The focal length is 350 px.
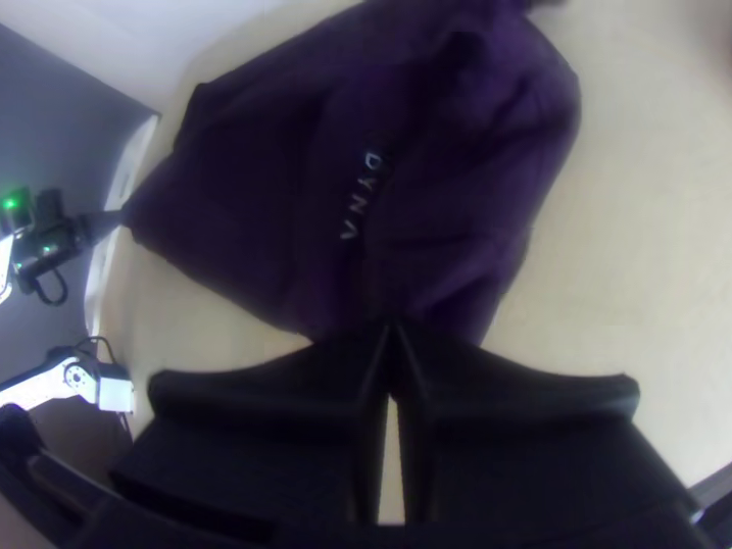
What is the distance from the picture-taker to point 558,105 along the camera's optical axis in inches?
6.11

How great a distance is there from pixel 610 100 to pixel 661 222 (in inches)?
3.24

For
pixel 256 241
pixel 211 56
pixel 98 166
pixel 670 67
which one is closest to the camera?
pixel 670 67

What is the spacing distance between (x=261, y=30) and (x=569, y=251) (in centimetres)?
56.0

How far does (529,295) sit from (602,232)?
0.170ft

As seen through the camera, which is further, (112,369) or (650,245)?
(112,369)

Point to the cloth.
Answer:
(435, 202)

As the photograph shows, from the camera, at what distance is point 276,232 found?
0.872 feet

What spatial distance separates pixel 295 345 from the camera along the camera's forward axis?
9.31 inches

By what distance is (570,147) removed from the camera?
15.7 cm

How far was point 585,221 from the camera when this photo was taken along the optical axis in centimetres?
15.6

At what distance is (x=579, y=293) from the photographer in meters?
0.152

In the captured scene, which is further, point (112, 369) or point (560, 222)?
point (112, 369)

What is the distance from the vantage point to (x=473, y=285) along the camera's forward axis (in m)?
0.165

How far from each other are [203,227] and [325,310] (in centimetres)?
18.0

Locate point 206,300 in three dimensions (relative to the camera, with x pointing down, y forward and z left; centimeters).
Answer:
(3.0, 33.8, 16.5)

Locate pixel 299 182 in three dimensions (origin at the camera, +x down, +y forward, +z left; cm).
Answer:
(-7.0, 26.1, 5.2)

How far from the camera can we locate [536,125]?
0.518 feet
